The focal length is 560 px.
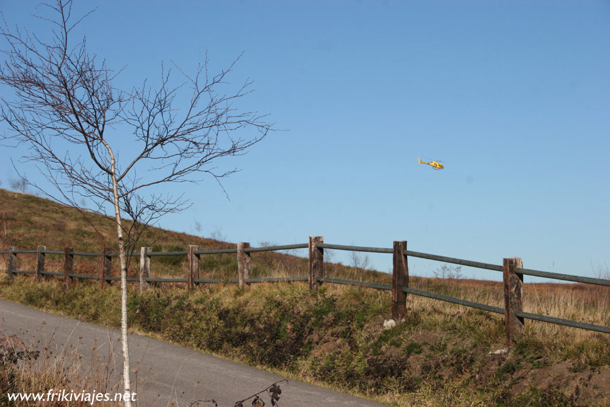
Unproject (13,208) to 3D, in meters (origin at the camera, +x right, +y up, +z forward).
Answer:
(-19.24, -0.32, 37.19)

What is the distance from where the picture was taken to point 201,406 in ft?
20.8

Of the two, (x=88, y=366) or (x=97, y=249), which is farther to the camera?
(x=97, y=249)

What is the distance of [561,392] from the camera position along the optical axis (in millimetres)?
6117

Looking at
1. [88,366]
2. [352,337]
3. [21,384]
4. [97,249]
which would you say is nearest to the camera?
[21,384]

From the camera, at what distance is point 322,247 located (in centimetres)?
1047

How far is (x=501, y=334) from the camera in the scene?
297 inches

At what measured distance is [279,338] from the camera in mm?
9453

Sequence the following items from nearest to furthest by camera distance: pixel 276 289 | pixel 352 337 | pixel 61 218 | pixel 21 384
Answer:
pixel 21 384 < pixel 352 337 < pixel 276 289 < pixel 61 218

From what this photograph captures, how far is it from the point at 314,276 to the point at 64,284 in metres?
9.22

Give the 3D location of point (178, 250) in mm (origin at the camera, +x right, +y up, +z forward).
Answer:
(-6219, -2308, 27719)

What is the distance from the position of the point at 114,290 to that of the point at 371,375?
28.0ft

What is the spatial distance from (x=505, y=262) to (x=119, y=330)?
7.69 metres

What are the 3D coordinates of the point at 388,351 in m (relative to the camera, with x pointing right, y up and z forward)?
(1.21, -2.14, 8.15)

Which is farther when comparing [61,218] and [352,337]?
[61,218]

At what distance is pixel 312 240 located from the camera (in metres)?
10.6

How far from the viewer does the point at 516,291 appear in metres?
7.36

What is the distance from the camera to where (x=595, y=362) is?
21.0ft

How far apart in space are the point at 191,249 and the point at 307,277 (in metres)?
3.72

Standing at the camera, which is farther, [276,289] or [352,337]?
[276,289]

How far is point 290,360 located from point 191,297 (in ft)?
13.5

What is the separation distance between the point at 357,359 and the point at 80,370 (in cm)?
385

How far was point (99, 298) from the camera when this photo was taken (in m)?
14.0
